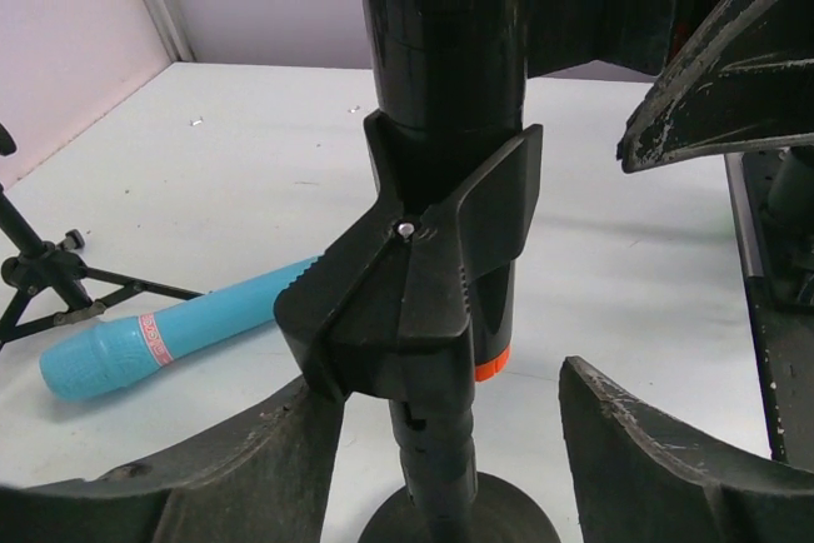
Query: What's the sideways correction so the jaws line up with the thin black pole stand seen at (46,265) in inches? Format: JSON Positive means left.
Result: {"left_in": 11}
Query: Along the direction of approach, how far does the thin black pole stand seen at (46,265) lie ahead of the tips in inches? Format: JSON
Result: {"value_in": 7}
